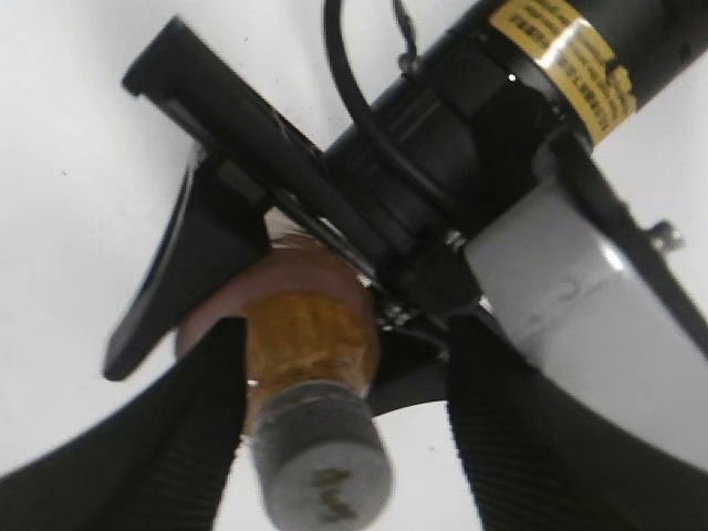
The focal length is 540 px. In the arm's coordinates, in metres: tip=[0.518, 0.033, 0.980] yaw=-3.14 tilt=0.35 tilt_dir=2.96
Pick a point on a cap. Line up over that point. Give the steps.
Cap: pixel (320, 466)
Where the gripper would land: (325, 314)
Error right in the picture ≈ -0.013 m
Error up in the picture ≈ -0.010 m
Picture right, in the arm's axes = (cos(yaw), sin(yaw)) = (cos(-3.14), sin(-3.14)) = (-1.000, -0.002)
Picture up, in the arm's axes = (-sin(yaw), cos(yaw)) = (0.002, -1.000)
Move = error right * picture right + error up * picture up = -0.013 * (-1.000, -0.002) + (-0.010) * (0.002, -1.000) = (0.013, 0.010) m
New position = tip + move = (0.518, 0.033) + (0.013, 0.010) = (0.531, 0.043) m
Length of the move = sqrt(0.013^2 + 0.010^2) = 0.016 m
Already lined up (within 0.02 m)? 0.016 < 0.02, so yes
